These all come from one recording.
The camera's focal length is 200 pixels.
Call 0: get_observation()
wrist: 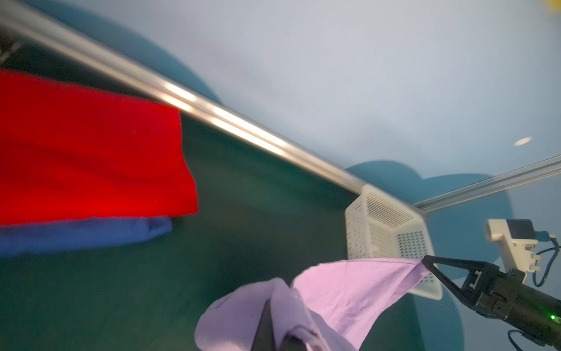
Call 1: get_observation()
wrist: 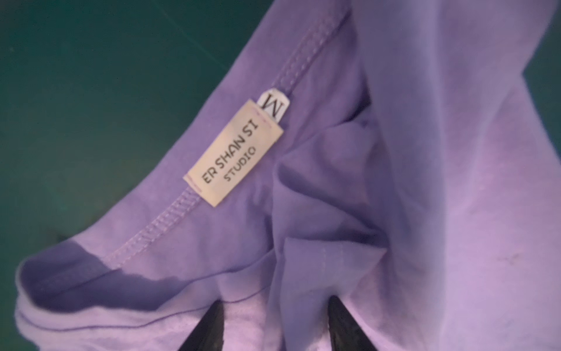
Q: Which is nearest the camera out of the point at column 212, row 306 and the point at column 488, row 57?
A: Looks like the point at column 488, row 57.
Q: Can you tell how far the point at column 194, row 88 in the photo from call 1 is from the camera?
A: I'd say 0.072m.
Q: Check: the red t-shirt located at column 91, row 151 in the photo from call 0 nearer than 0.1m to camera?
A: No.
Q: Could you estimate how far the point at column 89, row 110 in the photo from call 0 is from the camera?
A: 0.270m or so.
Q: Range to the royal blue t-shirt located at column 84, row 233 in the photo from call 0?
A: Approximately 0.249m.
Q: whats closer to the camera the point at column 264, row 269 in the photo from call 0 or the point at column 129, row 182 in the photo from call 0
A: It's the point at column 129, row 182 in the photo from call 0.
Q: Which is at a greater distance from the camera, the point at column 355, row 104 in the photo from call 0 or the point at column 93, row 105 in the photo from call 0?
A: The point at column 355, row 104 in the photo from call 0 sits farther back.
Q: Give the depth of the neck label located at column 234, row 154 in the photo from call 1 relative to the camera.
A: Around 0.076m.
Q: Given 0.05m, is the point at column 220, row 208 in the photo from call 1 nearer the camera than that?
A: No.
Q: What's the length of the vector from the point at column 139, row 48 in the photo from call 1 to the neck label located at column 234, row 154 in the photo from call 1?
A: Around 0.045m.
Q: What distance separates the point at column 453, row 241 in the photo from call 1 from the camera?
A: 0.086m.
